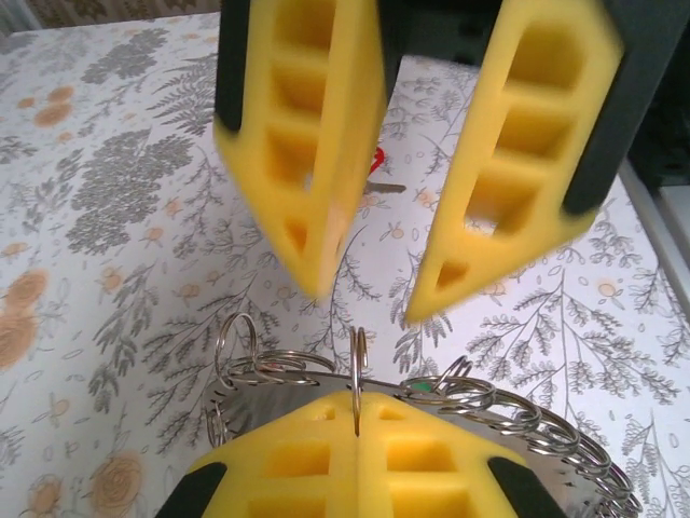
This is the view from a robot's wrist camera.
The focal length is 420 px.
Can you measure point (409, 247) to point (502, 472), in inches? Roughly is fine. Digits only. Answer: 9
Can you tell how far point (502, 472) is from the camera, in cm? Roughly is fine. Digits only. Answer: 6
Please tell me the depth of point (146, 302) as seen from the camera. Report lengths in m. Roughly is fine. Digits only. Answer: 0.29
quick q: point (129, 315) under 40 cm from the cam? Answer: Yes.
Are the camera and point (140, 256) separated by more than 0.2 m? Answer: Yes.
